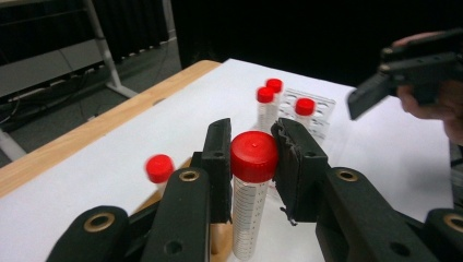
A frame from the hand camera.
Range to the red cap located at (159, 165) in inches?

7.0

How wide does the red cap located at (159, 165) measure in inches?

0.7

